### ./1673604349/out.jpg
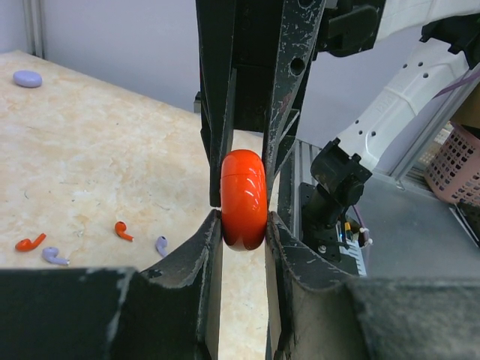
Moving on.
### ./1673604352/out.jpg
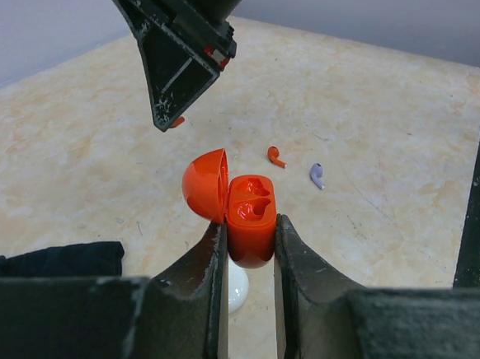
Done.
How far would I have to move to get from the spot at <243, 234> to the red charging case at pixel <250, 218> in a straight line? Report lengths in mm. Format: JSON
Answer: {"answer_mm": 9}
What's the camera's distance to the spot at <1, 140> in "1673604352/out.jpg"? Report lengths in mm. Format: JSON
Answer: {"answer_mm": 450}
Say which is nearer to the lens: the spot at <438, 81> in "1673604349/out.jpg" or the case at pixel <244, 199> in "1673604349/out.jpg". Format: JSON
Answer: {"answer": "case at pixel <244, 199> in \"1673604349/out.jpg\""}
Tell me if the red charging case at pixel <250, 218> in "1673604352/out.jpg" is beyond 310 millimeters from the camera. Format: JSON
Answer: {"answer": false}
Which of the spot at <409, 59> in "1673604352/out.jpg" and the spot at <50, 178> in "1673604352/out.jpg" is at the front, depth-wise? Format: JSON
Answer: {"answer": "spot at <50, 178> in \"1673604352/out.jpg\""}
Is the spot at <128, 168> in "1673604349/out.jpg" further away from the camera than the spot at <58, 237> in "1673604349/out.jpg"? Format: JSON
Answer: {"answer": true}
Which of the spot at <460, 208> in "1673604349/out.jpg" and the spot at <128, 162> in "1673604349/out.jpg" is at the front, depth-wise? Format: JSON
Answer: {"answer": "spot at <128, 162> in \"1673604349/out.jpg\""}
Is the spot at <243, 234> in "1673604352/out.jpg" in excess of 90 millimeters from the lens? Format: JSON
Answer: {"answer": true}
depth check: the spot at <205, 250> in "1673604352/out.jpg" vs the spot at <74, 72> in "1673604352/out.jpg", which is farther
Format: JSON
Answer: {"answer": "spot at <74, 72> in \"1673604352/out.jpg\""}
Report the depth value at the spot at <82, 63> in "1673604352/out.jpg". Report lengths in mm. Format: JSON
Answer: {"answer_mm": 621}
